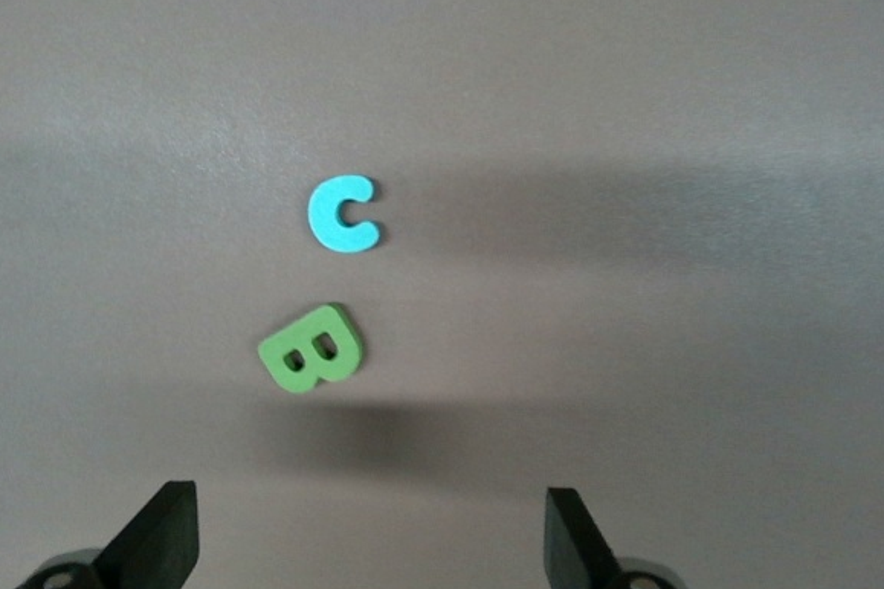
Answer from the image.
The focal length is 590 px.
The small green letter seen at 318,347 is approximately 3.3 cm in width.
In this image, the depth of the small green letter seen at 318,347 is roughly 20.1 cm.
